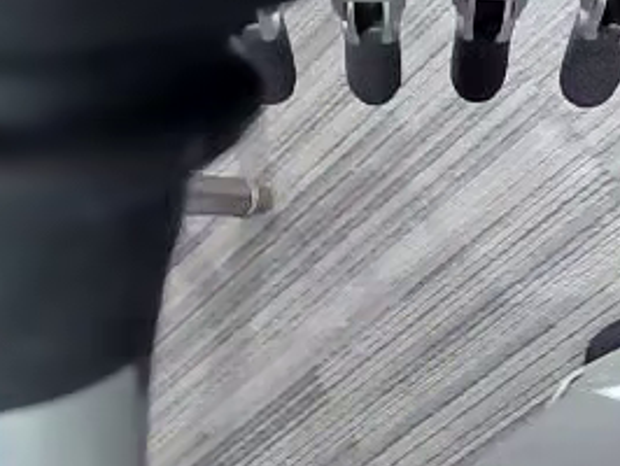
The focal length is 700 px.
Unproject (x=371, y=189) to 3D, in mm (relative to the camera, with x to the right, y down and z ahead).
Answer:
(57, -40, 636)

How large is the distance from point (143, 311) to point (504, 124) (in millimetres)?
550

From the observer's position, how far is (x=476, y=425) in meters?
0.599

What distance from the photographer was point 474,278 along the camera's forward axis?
59.6cm

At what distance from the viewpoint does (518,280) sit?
0.578m

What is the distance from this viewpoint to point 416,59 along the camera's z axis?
615mm

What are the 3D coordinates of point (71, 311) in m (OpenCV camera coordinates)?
(-0.021, 0.007, 0.063)

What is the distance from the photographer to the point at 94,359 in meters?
0.068

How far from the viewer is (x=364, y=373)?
64.4 centimetres

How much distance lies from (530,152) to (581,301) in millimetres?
129

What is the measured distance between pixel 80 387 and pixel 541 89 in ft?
1.828

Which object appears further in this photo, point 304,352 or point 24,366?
point 304,352

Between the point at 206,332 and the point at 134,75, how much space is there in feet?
2.230

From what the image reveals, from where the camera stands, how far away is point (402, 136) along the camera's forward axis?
0.622 meters

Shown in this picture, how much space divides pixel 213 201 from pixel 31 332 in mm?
605

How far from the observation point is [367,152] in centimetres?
63.7

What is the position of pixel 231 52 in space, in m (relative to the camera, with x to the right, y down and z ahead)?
(-0.007, -0.015, 0.061)

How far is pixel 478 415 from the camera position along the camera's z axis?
1.961ft

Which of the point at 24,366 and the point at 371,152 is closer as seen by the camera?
the point at 24,366

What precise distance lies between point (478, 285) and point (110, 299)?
0.555m
